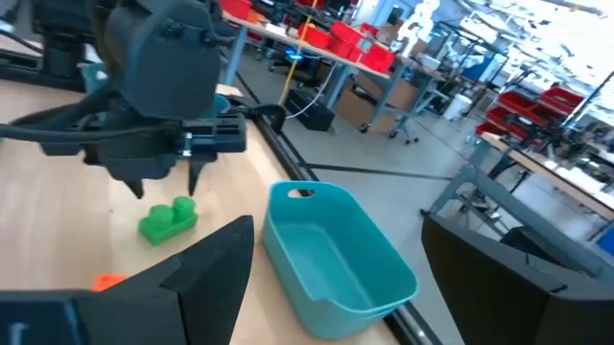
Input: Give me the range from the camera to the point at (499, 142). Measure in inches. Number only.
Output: 85.9
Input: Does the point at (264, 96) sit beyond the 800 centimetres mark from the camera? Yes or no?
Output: no
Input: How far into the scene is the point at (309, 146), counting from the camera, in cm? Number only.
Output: 275.6
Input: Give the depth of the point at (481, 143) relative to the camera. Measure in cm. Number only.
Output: 235.3
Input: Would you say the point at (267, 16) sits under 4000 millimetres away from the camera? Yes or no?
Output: yes
